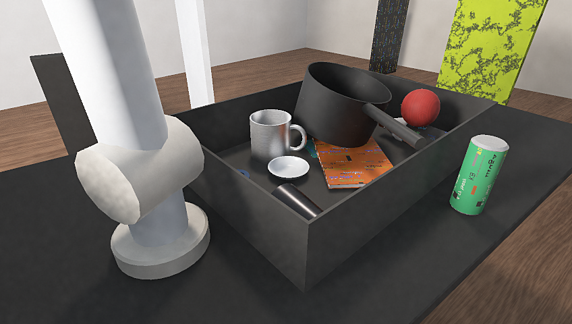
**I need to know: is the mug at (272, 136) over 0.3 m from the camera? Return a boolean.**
True

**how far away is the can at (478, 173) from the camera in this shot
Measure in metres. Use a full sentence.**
The distance between the lens and the can at (478, 173) is 0.499 m.

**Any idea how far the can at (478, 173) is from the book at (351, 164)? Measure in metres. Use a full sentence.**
The straight-line distance between the can at (478, 173) and the book at (351, 164) is 0.231 m.

